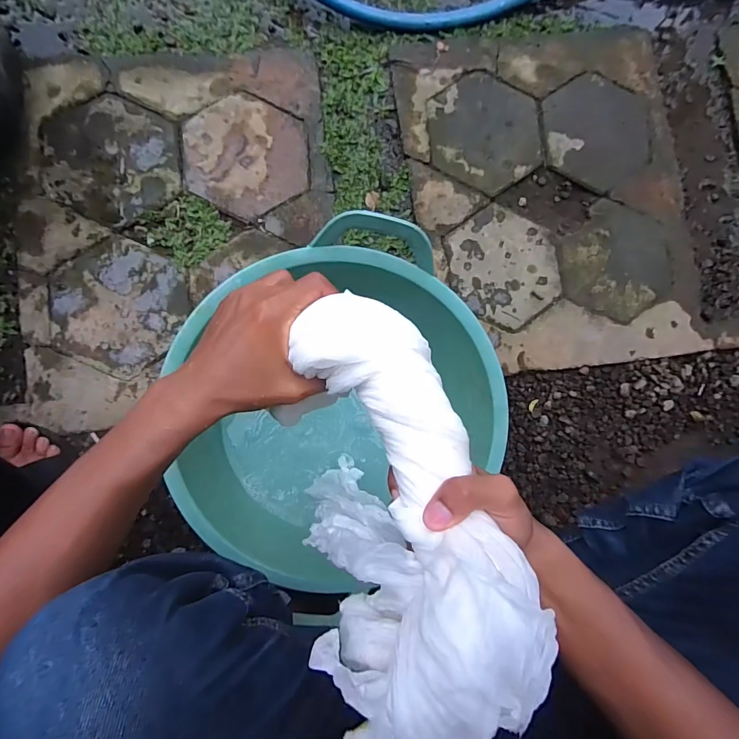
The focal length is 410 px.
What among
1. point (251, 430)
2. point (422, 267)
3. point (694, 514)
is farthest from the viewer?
point (251, 430)

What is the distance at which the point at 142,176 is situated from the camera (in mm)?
636

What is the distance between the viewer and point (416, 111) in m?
0.70

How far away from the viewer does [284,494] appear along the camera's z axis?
57.8 cm

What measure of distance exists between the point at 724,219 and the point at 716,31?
344 millimetres

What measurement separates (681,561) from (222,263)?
63.7 cm

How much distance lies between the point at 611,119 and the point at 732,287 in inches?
14.07

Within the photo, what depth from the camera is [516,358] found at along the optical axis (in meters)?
0.66

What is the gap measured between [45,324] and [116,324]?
0.310 ft

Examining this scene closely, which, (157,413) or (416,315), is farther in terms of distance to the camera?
(416,315)

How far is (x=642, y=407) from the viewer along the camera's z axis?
68.7 cm

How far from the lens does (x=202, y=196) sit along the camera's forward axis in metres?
0.64

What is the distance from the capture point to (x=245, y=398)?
28.4 cm

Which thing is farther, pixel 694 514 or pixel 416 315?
pixel 416 315

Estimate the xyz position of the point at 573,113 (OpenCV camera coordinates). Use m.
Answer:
(0.344, -0.428, 0.728)

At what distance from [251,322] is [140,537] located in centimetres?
48.9

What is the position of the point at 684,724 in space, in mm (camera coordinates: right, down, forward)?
(187, 212, 233)

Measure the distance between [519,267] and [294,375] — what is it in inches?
20.60

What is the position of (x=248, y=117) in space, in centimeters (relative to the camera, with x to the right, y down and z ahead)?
(-19.0, -39.2, 66.7)

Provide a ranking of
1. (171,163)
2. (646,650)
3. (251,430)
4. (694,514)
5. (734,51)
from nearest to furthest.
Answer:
(646,650), (694,514), (251,430), (171,163), (734,51)

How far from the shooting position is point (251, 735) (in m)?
0.21

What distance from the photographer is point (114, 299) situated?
0.60m

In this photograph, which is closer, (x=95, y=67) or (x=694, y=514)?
(x=694, y=514)
